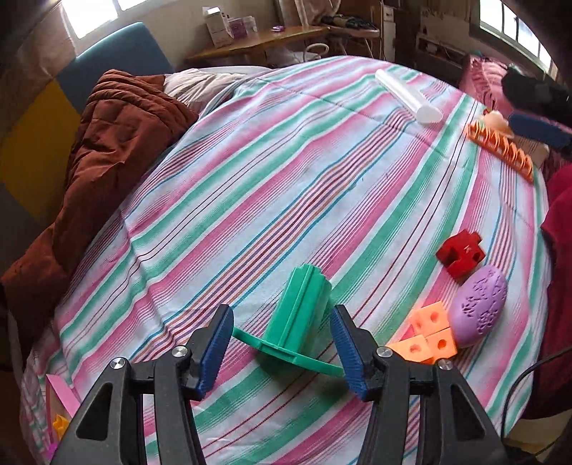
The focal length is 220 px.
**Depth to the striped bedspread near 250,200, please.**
8.1in

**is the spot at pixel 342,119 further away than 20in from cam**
no

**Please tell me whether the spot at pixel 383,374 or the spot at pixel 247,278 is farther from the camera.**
the spot at pixel 247,278

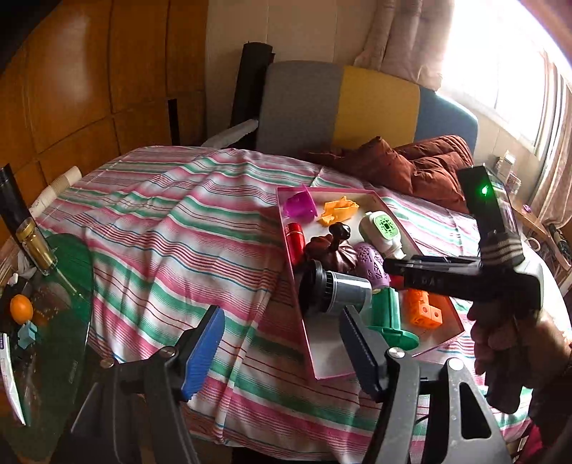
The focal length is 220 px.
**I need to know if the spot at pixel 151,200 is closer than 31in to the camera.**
yes

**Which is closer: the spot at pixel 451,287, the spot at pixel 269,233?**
the spot at pixel 451,287

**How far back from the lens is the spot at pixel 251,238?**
12.1in

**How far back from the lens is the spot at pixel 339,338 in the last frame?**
8.0in

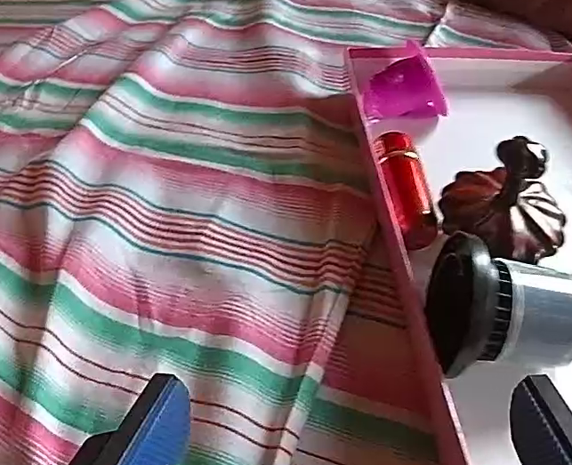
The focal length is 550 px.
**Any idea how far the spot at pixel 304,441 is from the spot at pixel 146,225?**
5.9in

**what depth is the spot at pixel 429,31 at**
17.3in

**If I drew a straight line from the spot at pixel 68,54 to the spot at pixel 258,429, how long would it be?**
15.1in

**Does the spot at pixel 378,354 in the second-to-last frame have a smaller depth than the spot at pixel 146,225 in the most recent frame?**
yes

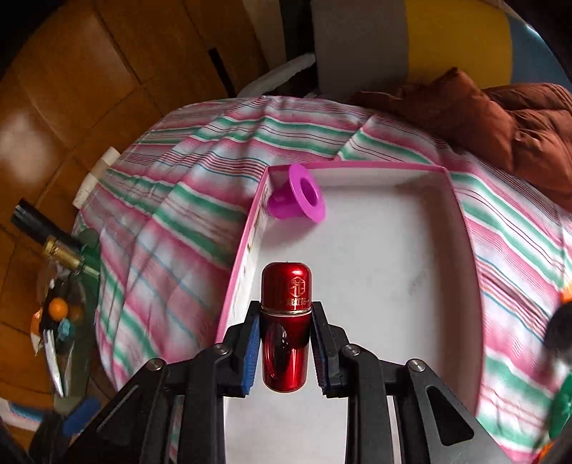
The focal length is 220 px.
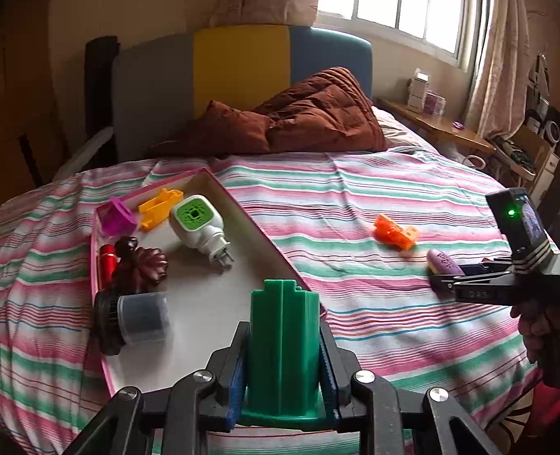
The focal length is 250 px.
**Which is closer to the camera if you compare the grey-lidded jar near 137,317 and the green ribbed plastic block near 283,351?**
the green ribbed plastic block

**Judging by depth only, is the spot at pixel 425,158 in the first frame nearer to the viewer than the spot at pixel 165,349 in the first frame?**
no

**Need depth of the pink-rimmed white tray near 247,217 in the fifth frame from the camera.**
11.2in

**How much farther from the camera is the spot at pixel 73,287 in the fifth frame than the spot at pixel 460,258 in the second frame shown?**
1.8in

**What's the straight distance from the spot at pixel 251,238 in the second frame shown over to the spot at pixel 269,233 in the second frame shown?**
1.1in

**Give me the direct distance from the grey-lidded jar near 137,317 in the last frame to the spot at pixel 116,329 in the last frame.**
0.8in

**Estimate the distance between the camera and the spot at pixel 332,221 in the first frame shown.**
7.1in

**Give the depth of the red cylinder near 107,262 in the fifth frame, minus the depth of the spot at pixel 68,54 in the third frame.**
-8.4in

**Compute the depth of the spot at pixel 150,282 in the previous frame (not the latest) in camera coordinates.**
9.0in

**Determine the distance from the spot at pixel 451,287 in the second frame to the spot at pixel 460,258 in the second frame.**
4.1in

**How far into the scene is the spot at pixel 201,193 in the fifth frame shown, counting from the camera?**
14.4in

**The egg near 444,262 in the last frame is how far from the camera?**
10.4in

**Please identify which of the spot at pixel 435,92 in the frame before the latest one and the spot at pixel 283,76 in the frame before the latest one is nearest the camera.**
the spot at pixel 435,92 in the frame before the latest one

